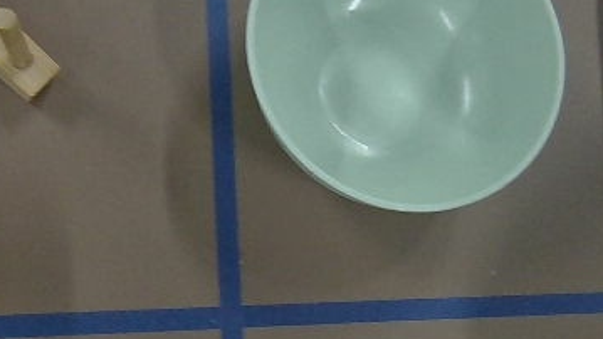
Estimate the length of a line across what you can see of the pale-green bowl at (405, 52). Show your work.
True size ≈ 13.1 cm
Edge pixels: (247, 52), (563, 52)
Size in pixels = 563 - 247 = 316 px
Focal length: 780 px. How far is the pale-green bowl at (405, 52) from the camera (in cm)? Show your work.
Depth = focal length * true size / size in pixels = 780 * 13.1 / 316 = 32.3 cm
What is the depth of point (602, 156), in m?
0.384
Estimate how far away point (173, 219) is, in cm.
35.2
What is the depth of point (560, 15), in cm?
38.9
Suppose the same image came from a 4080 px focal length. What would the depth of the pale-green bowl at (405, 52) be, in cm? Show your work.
Depth = focal length * true size / size in pixels = 4080 * 13.1 / 316 = 169.1 cm
